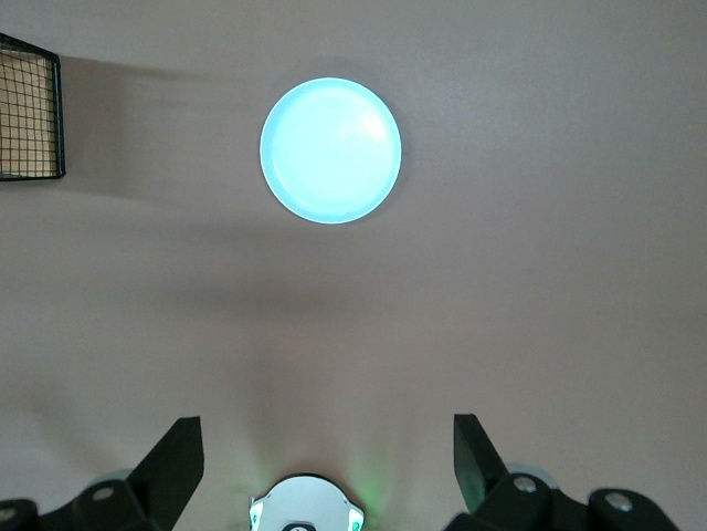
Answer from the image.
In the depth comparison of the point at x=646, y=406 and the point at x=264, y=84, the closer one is the point at x=264, y=84.
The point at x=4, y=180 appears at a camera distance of 55 cm.
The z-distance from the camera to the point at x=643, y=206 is 58 cm.
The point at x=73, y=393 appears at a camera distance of 67 cm.
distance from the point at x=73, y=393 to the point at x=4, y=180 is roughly 33 cm
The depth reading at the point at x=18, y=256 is 62 cm.
